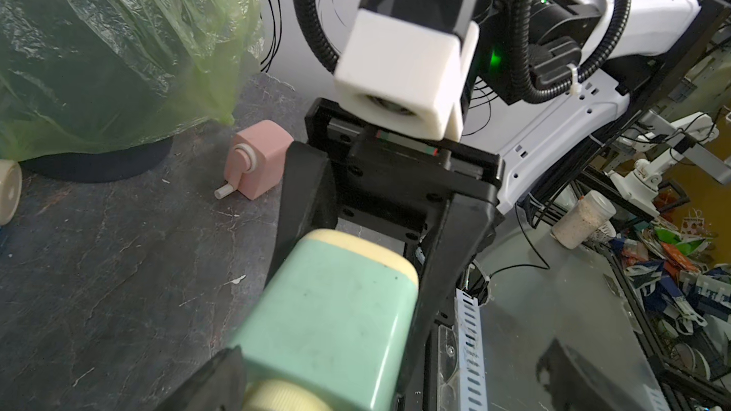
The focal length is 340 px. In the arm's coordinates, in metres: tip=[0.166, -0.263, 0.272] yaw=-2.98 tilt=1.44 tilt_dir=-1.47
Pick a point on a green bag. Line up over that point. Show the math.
Green bag: at (84, 28)
Spot straight below the gripper: (377, 379)
Offset right in the image ≈ -0.205 m
Offset up in the image ≈ 0.193 m
Image right, in the arm's axes = (cos(yaw), sin(yaw)) = (cos(-2.98), sin(-2.98)) = (-0.987, -0.161)
Image up, in the arm's axes = (-sin(yaw), cos(yaw)) = (0.161, -0.987)
Move = offset right · image right + offset up · image up = -0.205 · (-0.987, -0.161) + 0.193 · (0.161, -0.987) = (0.233, -0.157) m
Goal = tip + move = (0.166, -0.263) + (0.233, -0.157) = (0.399, -0.420) m
Distance to move = √(0.233² + (-0.157)²) = 0.281 m
Lined up already (within 0.02 m)? 0.281 ≥ 0.02, so no
